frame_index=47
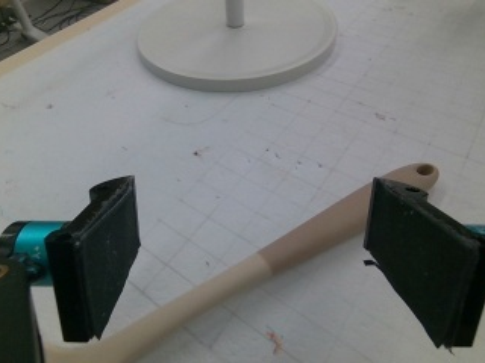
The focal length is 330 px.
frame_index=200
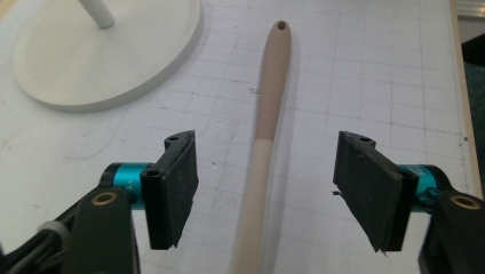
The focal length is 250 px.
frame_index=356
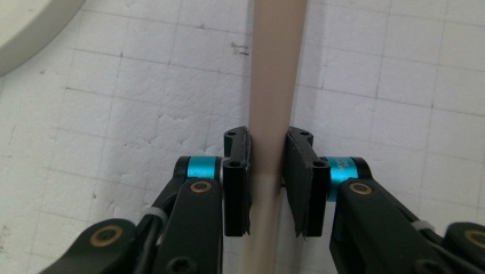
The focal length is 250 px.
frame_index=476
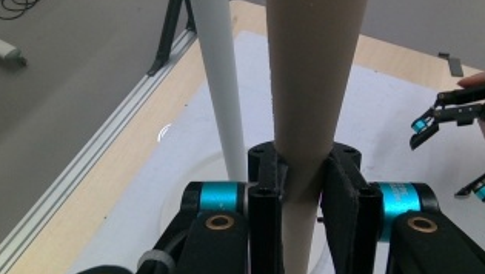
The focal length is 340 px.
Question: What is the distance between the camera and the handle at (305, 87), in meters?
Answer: Roughly 0.076 m.

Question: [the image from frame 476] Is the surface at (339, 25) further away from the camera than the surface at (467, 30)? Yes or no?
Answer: no

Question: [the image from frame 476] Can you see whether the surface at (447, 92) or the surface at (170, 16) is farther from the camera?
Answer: It's the surface at (170, 16).

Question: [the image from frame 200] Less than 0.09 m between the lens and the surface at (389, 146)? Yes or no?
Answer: no

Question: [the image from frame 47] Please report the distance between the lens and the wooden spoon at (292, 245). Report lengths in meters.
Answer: Somewhere near 0.176 m.

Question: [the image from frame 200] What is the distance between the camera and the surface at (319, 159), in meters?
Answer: About 0.186 m from the camera.

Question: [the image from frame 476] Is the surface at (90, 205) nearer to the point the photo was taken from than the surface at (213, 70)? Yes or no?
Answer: no

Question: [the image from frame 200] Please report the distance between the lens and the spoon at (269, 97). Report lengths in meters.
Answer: I'd estimate 0.204 m.

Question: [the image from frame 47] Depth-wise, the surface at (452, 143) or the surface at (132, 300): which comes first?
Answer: The surface at (132, 300) is closer to the camera.

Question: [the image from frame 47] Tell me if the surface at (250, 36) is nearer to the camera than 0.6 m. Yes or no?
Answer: yes

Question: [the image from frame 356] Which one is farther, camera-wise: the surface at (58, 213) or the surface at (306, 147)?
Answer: The surface at (58, 213), I'd say.

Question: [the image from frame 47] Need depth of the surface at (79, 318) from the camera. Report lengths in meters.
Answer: Looks like 0.068 m.

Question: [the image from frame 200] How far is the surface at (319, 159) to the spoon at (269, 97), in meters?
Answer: Estimated: 0.063 m.

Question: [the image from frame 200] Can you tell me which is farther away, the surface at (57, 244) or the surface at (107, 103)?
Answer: The surface at (107, 103).

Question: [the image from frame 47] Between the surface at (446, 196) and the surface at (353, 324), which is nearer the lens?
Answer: The surface at (353, 324) is in front.

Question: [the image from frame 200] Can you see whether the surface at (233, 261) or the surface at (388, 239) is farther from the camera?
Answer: I think the surface at (233, 261).

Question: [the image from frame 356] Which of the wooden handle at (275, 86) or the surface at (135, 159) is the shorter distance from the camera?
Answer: The wooden handle at (275, 86), I think.

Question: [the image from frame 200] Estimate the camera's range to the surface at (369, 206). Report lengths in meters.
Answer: It's roughly 0.082 m from the lens.

